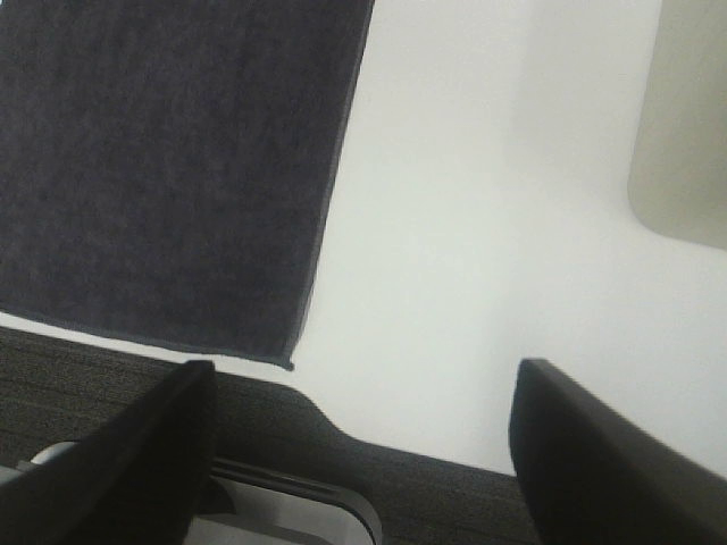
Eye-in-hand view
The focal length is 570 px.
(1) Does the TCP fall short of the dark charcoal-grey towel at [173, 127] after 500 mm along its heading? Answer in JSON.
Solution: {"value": false}
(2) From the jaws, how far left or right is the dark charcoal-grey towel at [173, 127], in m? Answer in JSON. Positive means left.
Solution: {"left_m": 0.140}
